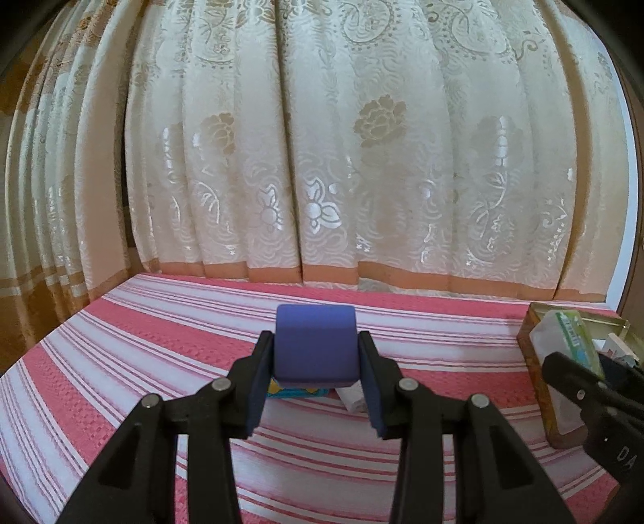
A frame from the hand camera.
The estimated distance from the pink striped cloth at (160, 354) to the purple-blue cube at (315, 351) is 9 in.
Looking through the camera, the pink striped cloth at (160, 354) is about 9 in away.
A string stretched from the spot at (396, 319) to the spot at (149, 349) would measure 13 in.
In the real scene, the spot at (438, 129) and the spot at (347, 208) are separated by 7 in, point to point.
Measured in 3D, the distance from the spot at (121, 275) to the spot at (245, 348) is 16 in.
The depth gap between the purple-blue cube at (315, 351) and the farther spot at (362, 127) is 8 in.
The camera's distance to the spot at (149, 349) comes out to 10 in.
